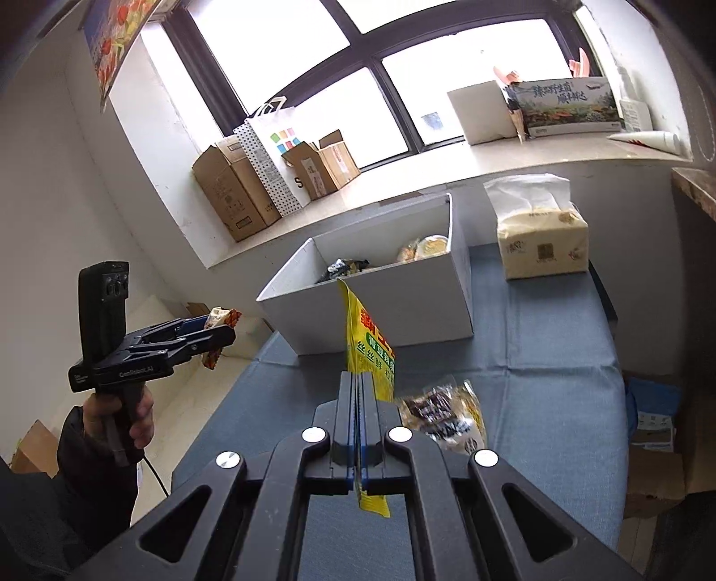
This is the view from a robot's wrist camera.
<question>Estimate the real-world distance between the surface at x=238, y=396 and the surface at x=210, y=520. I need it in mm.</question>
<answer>444 mm</answer>
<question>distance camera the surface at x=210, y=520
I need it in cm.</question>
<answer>4.1 cm</answer>
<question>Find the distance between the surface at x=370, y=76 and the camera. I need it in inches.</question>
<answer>29.6 in</answer>
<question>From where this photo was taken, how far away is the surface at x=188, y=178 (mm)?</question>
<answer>879 mm</answer>
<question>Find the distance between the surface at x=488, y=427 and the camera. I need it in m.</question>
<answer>0.216 m</answer>
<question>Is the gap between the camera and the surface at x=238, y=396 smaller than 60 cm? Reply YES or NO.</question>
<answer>YES</answer>
